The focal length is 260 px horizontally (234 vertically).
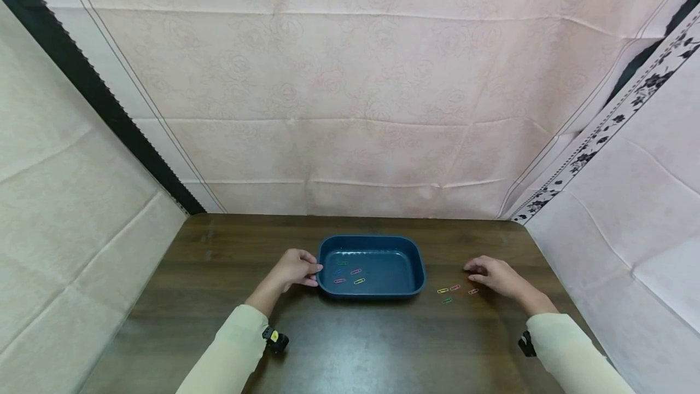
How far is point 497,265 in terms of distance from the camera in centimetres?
56.7

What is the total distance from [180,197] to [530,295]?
847mm

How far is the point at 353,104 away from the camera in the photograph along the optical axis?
0.485 m

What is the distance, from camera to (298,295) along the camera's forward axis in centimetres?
59.9

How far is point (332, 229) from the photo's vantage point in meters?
0.760

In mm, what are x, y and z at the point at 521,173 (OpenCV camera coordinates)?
(437, -67, 671)

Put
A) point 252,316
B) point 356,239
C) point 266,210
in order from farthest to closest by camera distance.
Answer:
point 266,210 > point 356,239 > point 252,316

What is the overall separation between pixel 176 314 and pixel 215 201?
31.0 cm

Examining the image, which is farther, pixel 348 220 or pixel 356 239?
pixel 348 220

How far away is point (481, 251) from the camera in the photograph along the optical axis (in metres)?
0.715

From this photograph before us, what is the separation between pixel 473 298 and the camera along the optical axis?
61.3 centimetres

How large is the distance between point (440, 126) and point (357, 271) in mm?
409

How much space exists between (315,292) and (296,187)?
0.287m

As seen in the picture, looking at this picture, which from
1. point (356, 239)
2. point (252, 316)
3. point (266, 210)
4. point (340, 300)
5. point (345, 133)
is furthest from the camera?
point (266, 210)

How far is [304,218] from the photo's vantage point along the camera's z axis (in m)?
0.785

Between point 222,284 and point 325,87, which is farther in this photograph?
point 222,284

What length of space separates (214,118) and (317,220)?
41.0cm

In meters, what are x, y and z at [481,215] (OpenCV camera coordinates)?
(0.386, 0.059, 0.774)

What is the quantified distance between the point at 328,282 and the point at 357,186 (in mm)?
268

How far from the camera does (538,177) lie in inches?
24.64

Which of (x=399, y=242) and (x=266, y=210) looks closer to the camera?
(x=399, y=242)

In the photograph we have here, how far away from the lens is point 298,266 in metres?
0.503

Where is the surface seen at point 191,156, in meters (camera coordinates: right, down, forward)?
(-0.353, -0.100, 0.571)
